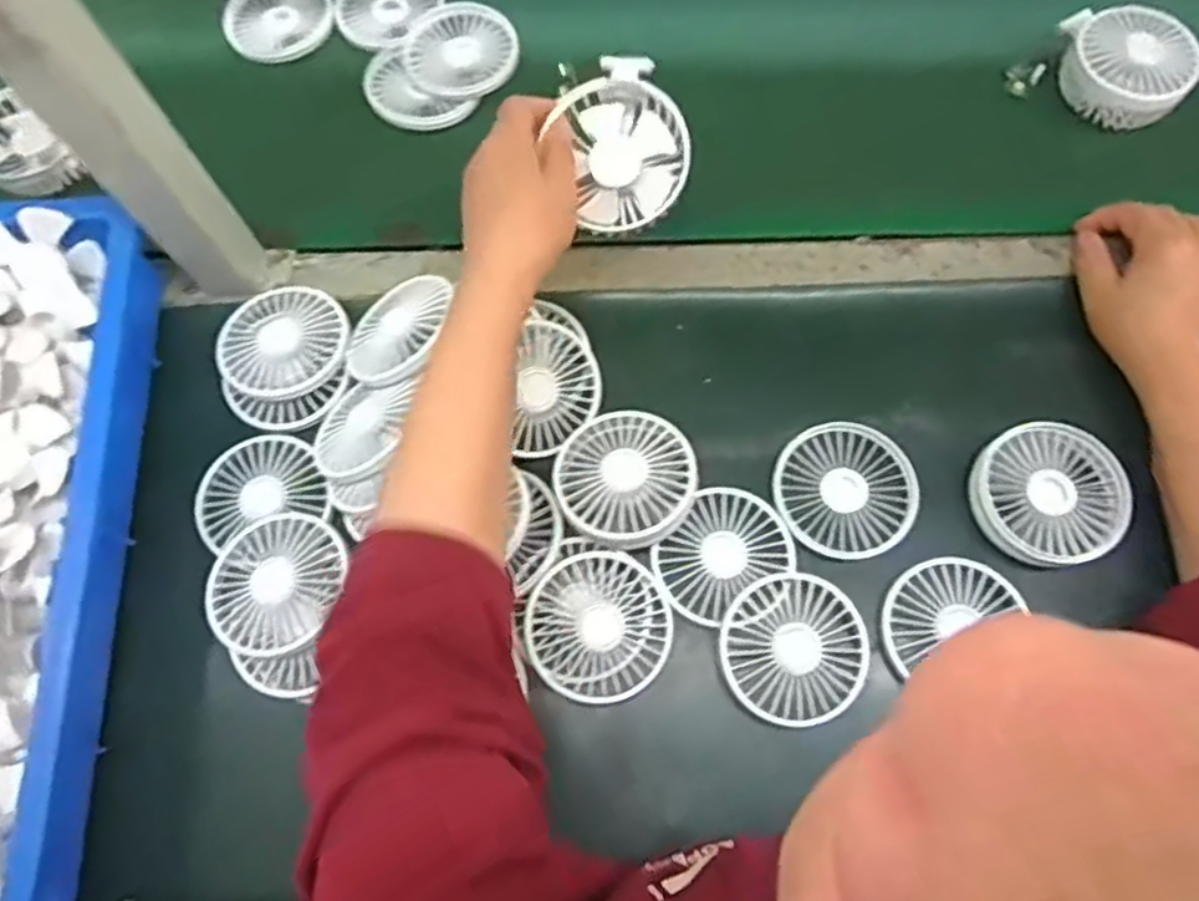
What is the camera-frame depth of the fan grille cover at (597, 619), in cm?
48.6
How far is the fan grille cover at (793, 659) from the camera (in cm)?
48.2
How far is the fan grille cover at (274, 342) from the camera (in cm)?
56.3
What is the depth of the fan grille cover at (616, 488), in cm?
51.4
